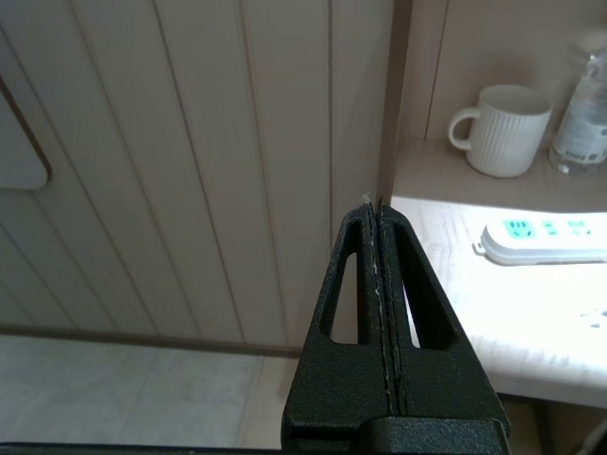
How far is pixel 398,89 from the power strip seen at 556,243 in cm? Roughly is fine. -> It comes to 22 centimeters.
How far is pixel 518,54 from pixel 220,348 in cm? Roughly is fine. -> It comes to 98 centimeters.
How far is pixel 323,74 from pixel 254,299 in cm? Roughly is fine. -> It comes to 57 centimeters.
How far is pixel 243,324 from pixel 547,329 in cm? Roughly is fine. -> It comes to 82 centimeters.
